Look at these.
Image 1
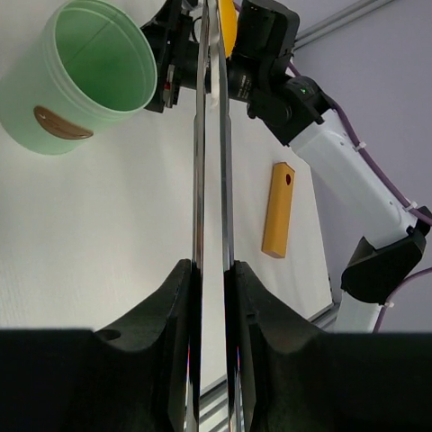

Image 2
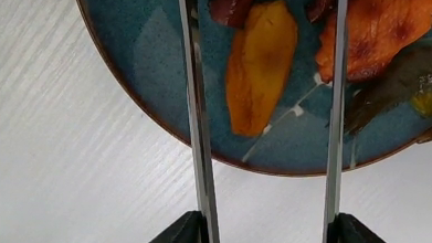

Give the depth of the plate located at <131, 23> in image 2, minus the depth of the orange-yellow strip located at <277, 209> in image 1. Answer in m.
-0.524
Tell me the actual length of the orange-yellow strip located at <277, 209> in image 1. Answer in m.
0.208
